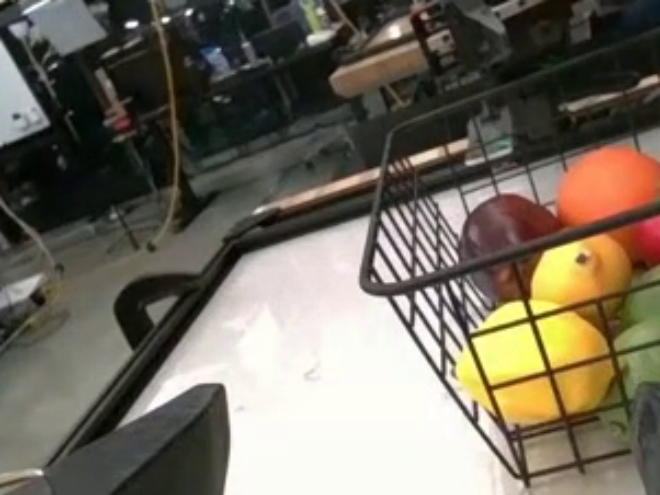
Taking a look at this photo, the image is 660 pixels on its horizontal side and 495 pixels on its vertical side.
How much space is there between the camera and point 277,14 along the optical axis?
15.124 ft

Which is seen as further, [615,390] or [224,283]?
[224,283]

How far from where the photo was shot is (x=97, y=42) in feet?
15.976

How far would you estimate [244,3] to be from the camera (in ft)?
15.443

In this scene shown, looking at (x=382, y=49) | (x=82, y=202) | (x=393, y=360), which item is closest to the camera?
(x=393, y=360)

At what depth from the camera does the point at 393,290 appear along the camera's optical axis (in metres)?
0.266

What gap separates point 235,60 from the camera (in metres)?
4.755

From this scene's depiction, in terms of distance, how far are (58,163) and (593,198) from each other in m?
5.021

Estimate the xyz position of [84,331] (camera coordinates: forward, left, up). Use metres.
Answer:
(3.693, 1.259, -0.438)

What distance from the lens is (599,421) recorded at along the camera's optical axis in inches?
12.70

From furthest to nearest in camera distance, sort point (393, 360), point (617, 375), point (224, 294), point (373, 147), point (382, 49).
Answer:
point (382, 49), point (373, 147), point (224, 294), point (393, 360), point (617, 375)

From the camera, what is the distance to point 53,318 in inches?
164.72

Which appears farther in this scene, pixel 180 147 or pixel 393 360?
pixel 180 147

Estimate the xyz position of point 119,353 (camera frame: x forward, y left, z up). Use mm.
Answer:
(3226, 946, -483)

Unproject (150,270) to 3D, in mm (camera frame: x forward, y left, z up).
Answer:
(4169, 1036, -138)

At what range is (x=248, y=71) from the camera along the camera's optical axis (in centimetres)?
471.4

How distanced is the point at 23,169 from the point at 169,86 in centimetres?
126.8

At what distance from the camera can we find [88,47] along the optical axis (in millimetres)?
4883

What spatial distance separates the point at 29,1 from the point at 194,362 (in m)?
5.167

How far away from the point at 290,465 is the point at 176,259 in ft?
12.481

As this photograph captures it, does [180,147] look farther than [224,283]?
Yes

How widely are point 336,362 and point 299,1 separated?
439.6 centimetres

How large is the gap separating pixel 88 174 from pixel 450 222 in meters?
4.720
